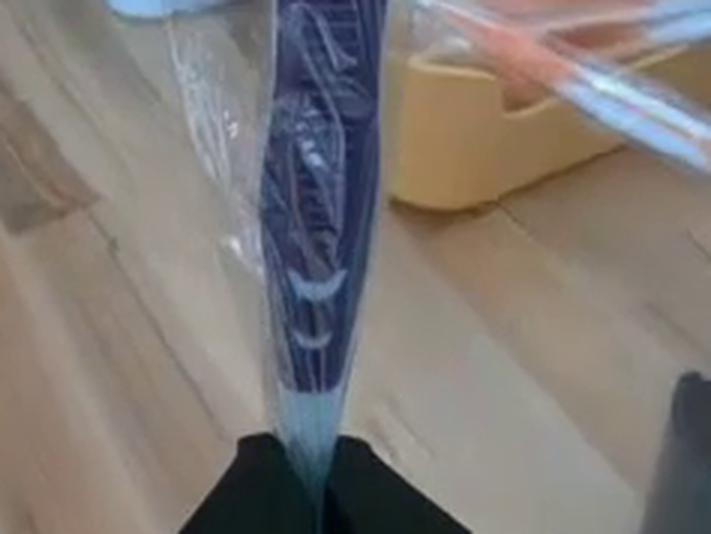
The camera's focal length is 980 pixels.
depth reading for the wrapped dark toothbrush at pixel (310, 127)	9.4 centimeters
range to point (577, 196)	38.6 centimeters
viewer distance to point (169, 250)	36.6 centimeters
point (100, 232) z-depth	37.2 centimeters
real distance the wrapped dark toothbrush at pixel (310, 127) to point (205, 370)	24.4 centimeters
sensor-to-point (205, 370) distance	32.9 centimeters
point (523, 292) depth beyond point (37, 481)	5.5 centimeters
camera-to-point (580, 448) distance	31.2 centimeters
